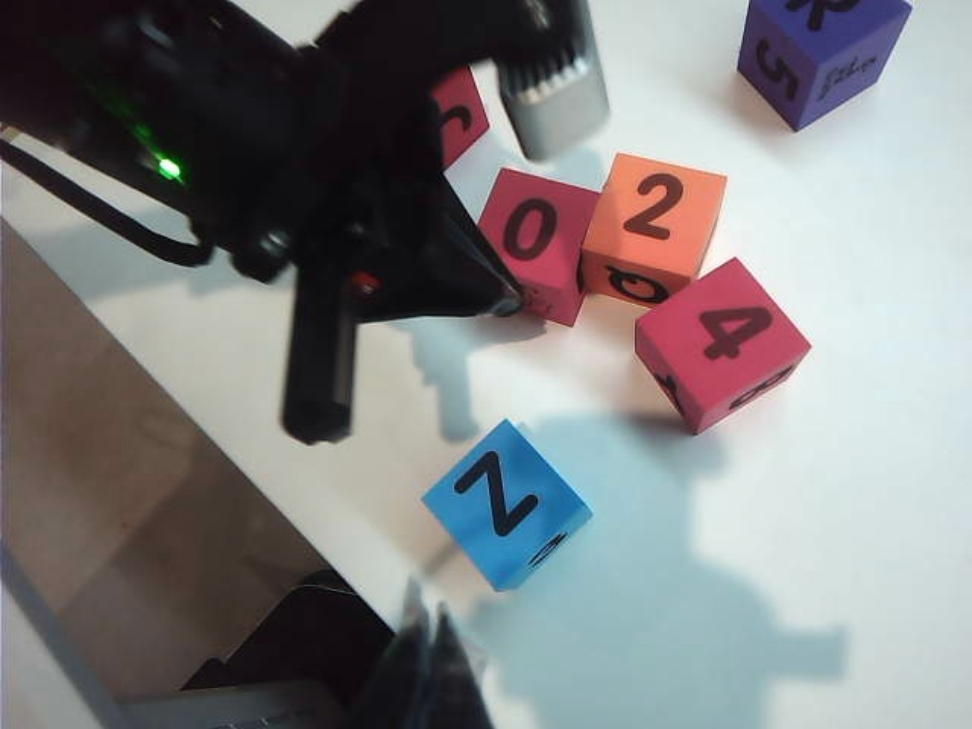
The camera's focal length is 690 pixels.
To fit around the orange block at (649, 234), the fingers should spread 0.051 m.
